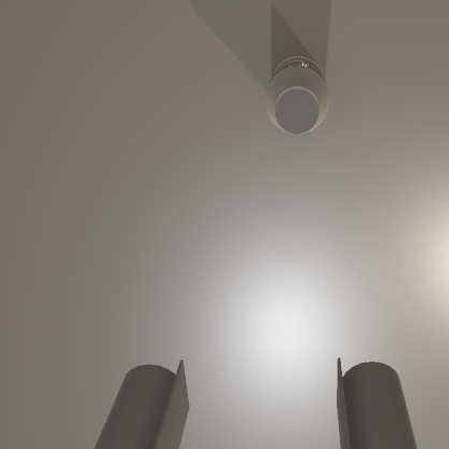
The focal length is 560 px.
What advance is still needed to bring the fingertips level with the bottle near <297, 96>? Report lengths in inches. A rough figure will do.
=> 11 inches
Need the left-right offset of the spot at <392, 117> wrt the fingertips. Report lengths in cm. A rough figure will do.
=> 10 centimeters right
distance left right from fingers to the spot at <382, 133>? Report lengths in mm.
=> 87 millimeters right
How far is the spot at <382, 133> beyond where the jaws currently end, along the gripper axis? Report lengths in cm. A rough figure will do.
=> 41 centimeters
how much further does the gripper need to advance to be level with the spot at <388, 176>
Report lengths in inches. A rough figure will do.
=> 16 inches
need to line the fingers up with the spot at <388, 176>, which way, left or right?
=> right
